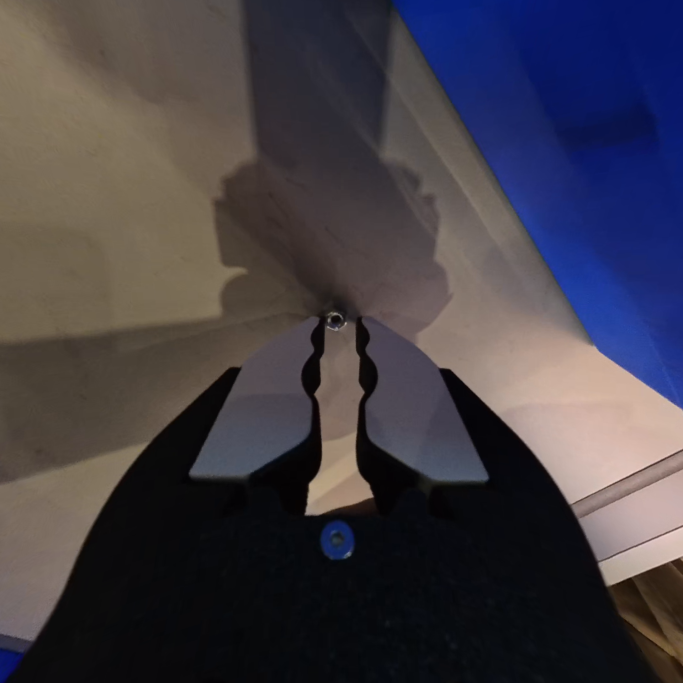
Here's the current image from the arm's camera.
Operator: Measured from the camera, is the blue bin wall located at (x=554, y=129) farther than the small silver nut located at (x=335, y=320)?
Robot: No
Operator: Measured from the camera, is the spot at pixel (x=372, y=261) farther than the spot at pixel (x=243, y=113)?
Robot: Yes
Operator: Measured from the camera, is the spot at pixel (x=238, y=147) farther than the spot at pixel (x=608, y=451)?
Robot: No
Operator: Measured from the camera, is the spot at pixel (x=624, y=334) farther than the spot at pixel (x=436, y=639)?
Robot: Yes
